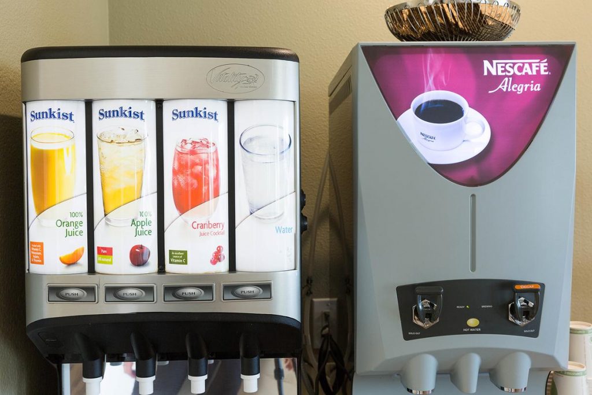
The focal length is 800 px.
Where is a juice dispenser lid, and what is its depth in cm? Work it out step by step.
Location: (158, 52)
Opposite edges: (25, 52), (298, 57)
Size in the image = √((298 - 25)² + (57 - 52)²) = 273 px
Actual size ≈ 45.0 cm
Distance = focal length · actual size / size in the image = 800 · 45.0 / 273 = 131.9 cm
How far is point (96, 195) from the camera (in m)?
1.337
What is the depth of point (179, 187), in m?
1.332
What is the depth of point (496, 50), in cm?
140.4
